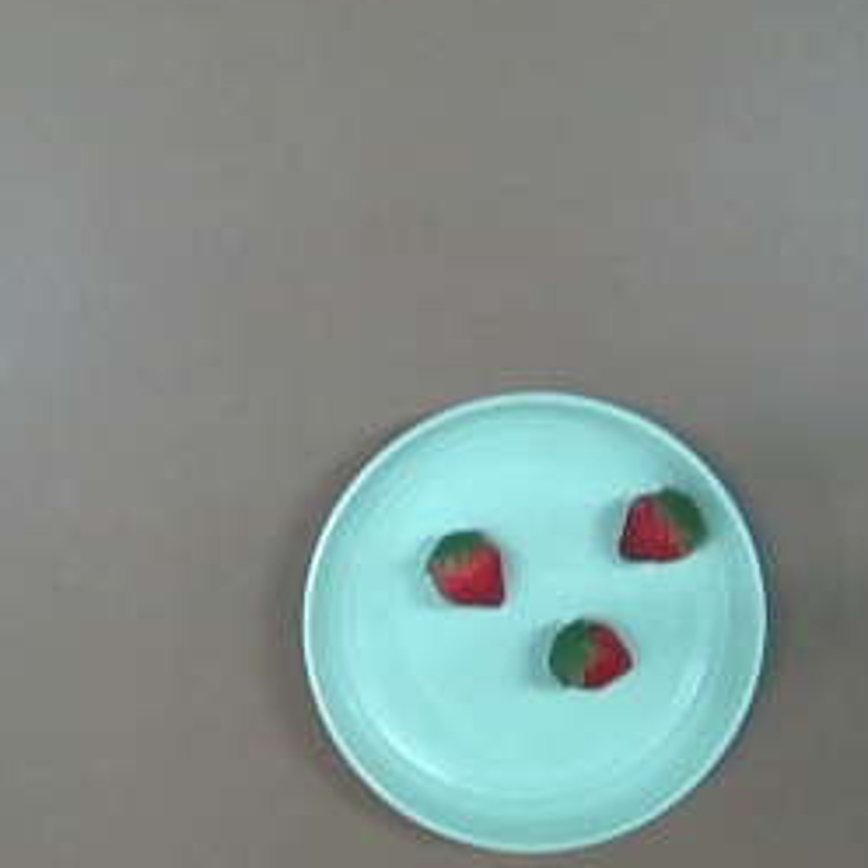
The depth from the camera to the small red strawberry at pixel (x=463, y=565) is 57.6 cm.
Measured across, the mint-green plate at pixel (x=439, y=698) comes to 19.8 cm.
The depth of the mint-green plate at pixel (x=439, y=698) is 60.6 cm.
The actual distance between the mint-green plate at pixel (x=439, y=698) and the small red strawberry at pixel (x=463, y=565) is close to 6.9 cm.
